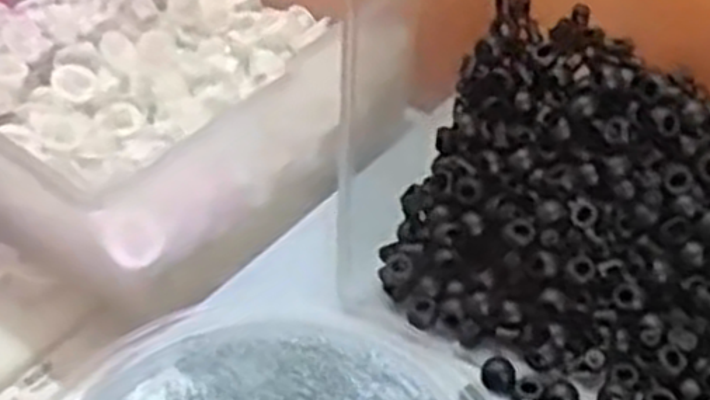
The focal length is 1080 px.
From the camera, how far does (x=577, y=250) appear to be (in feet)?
1.86

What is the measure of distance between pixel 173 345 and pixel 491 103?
221 mm

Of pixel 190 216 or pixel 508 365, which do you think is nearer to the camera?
pixel 508 365

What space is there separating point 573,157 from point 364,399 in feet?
0.57

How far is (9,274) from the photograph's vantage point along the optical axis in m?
0.72

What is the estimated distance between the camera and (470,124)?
0.61 metres

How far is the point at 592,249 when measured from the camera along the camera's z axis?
569 millimetres

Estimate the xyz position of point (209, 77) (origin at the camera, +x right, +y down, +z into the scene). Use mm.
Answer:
(-109, -92, 817)

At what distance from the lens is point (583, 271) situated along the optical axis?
1.846 feet

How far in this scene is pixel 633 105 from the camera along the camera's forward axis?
22.86 inches

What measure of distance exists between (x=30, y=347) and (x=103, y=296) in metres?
0.06

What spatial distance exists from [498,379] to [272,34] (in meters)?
0.37

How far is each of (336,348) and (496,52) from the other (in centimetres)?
18.7

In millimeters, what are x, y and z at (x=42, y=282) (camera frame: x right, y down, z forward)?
(-205, 55, 713)

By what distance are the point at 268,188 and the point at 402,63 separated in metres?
0.15

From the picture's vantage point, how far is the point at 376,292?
59.6 centimetres

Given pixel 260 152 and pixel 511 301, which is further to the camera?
pixel 260 152

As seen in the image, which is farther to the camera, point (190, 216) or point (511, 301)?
point (190, 216)

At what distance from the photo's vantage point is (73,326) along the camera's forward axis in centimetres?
70.5

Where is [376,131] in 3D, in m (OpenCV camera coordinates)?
(0.016, -0.051, 0.801)

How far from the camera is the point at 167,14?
849 millimetres
